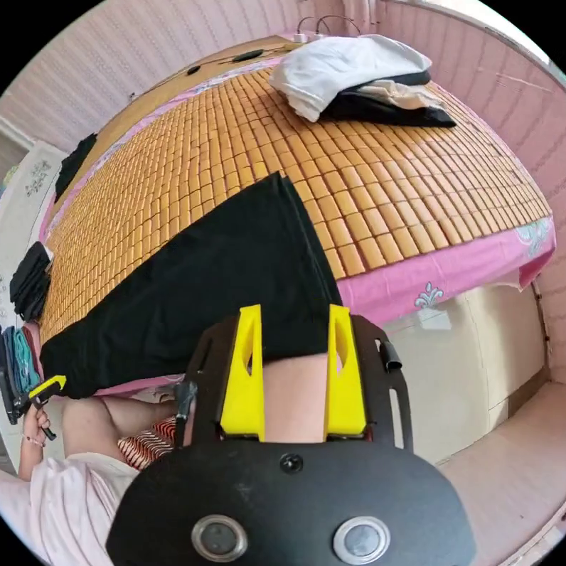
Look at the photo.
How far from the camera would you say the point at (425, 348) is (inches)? 26.2 inches
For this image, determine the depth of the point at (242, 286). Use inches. 10.5 inches
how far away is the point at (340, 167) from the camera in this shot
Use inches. 11.3 inches
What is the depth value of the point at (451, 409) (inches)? 21.8 inches
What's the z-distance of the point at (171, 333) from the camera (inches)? 11.3 inches
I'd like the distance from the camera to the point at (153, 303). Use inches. 12.0 inches
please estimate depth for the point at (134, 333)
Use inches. 12.1 inches
